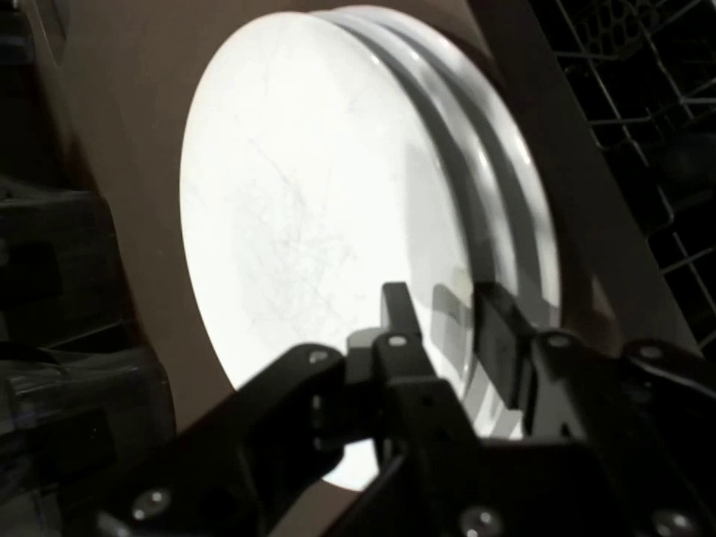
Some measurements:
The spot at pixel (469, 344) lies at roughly 16.9 cm from the camera.
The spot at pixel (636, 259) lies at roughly 18.7 cm from the camera.
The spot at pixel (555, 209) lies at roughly 17.5 cm from the camera.
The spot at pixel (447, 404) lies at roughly 9.7 cm from the camera.
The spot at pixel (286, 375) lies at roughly 11.3 cm from the camera.
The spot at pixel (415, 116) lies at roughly 17.0 cm from the camera.
